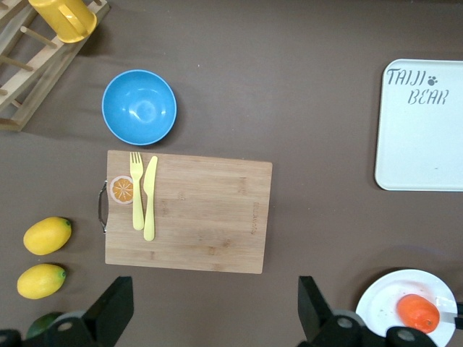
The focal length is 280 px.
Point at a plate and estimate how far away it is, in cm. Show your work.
Pixel: (420, 139)
Opposite edges: (418, 190), (420, 60)
Span in pixels = sqrt((420 - 418)^2 + (190 - 60)^2) = 130 px
Real span ≈ 26.7 cm
Depth = focal length * real span / span in pixels = 280 * 26.7 / 130 = 57.5 cm
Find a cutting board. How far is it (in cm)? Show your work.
Pixel: (211, 200)
Opposite edges: (108, 206), (267, 219)
Span in pixels = sqrt((267 - 108)^2 + (219 - 206)^2) = 160 px
Real span ≈ 32.3 cm
Depth = focal length * real span / span in pixels = 280 * 32.3 / 160 = 56.5 cm
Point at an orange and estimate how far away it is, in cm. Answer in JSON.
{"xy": [418, 314], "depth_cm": 56.8}
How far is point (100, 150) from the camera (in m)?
0.564
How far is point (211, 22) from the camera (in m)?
0.541
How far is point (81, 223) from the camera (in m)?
0.581
